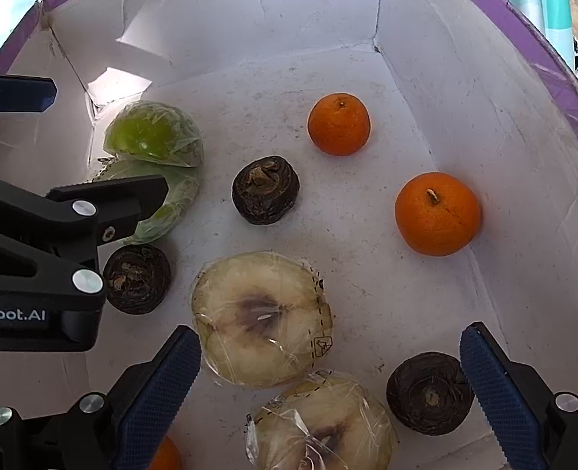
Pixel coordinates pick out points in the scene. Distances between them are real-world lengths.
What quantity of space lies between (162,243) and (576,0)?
720mm

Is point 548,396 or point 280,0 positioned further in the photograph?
point 280,0

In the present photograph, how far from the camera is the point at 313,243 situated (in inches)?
7.78

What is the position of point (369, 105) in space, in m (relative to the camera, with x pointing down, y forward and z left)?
(-0.090, 0.232, -0.054)

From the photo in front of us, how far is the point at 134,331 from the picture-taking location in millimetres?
186

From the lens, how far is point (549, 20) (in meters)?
0.195

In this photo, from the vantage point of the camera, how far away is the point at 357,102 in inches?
7.73

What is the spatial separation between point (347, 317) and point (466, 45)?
15.4 centimetres

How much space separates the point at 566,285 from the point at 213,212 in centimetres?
18.7

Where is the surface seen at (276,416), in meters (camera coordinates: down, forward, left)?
(0.076, 0.137, 0.007)

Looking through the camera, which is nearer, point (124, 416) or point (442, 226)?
point (124, 416)

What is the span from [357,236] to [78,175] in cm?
19.7

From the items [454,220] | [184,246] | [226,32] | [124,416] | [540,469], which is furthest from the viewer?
[226,32]

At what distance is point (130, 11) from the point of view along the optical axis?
197 mm

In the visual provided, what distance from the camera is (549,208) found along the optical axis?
11.5cm

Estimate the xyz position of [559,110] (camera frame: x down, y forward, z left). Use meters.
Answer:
(-0.047, 0.099, -0.100)

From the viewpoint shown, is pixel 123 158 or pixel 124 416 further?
pixel 123 158

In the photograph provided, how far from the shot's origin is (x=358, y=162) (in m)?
0.215

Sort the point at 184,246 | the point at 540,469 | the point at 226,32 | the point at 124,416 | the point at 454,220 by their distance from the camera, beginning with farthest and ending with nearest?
1. the point at 226,32
2. the point at 184,246
3. the point at 454,220
4. the point at 124,416
5. the point at 540,469

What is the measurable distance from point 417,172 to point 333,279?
0.087 m

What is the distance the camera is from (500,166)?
146 millimetres

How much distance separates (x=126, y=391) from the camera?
0.251 ft

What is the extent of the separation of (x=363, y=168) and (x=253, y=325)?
0.389 feet
